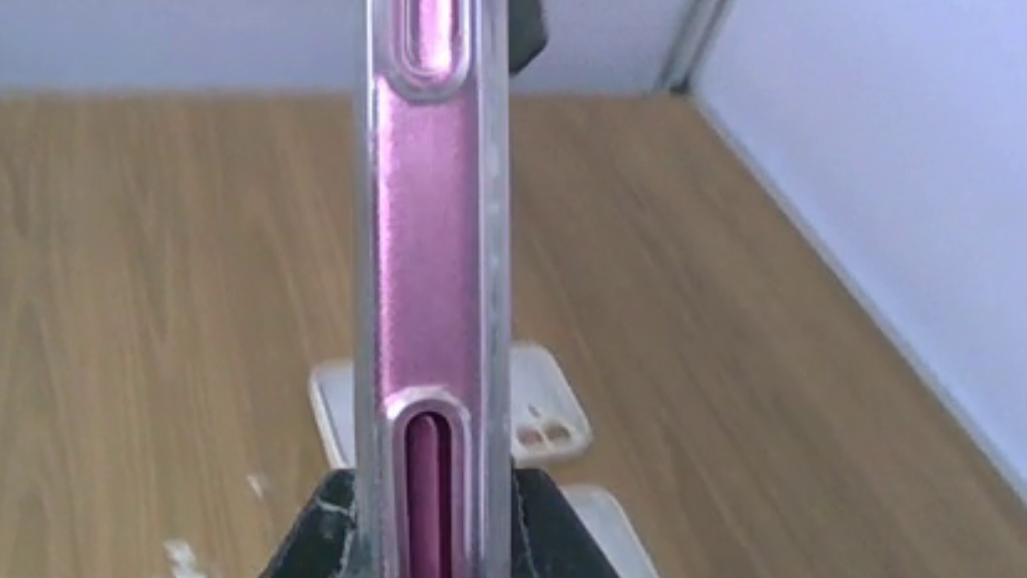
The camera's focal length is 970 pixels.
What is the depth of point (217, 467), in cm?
49.2
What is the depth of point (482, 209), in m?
0.072
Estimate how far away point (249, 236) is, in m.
0.628
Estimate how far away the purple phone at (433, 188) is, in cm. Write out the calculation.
True span: about 1.1 cm
Edge pixels: (360, 188), (507, 188)
Apparent span = 507 - 360 = 147 px
Depth = focal length * true span / apparent span = 970 * 1.1 / 147 = 7.3 cm
